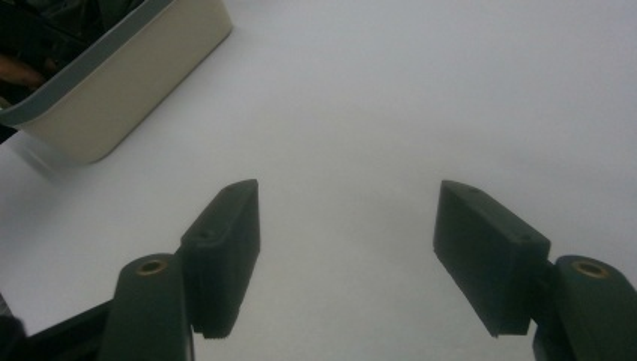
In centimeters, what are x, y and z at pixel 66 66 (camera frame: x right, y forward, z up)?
(-22.3, 28.7, 10.1)

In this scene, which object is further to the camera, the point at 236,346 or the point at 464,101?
the point at 464,101

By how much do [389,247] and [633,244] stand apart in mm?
139

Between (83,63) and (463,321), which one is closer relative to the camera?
(463,321)

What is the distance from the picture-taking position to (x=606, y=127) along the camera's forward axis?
9.10 inches

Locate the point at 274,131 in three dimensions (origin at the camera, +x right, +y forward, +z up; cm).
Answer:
(-4.1, 30.8, 4.6)

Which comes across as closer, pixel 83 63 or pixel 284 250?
pixel 284 250

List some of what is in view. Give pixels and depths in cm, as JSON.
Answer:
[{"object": "cream bin wall", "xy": [113, 91], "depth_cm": 32.5}]

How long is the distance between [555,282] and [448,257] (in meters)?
0.03

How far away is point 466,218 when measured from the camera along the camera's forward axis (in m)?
0.09

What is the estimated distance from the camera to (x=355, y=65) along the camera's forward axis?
1.079 feet

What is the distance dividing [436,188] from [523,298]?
174mm

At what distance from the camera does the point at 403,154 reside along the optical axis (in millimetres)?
261

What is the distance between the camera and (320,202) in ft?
0.84

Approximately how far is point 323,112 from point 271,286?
0.16 m

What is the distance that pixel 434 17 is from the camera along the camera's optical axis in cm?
33.9

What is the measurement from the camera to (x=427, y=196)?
0.24 metres

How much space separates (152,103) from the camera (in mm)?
364
